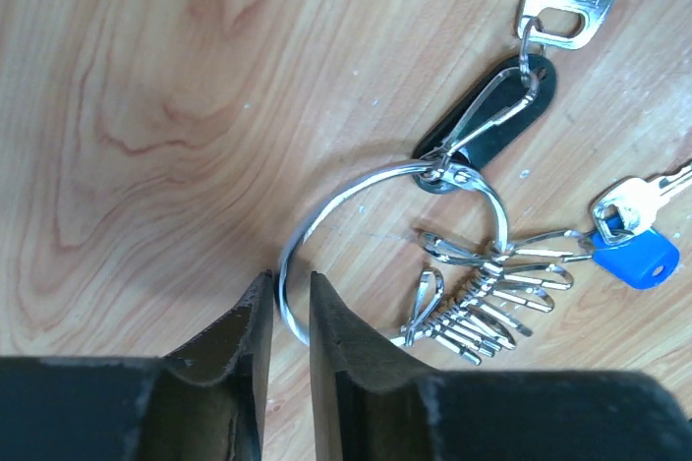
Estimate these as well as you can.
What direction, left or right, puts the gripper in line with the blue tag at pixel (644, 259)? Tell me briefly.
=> Right, that's it.
